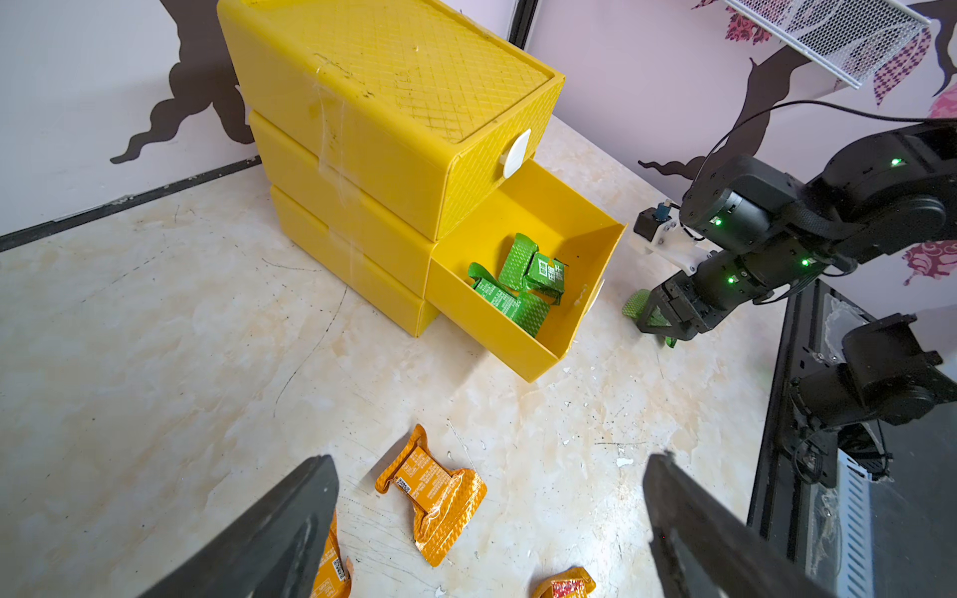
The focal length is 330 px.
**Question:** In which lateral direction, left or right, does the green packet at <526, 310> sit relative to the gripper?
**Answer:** right

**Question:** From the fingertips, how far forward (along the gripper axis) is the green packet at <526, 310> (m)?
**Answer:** 0.209 m

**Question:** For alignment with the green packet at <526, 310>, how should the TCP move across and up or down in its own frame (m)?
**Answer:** right: 0.042 m; down: 0.073 m

